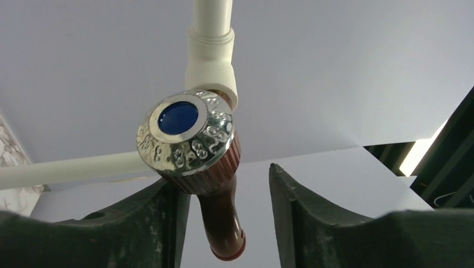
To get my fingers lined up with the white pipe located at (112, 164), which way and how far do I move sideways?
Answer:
Compared with the fingertips, the white pipe located at (112, 164) sits off to the side by 0.144 meters to the left.
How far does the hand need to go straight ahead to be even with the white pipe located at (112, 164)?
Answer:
In the gripper's forward direction, the gap from the tips to the white pipe located at (112, 164) measures 0.075 meters.
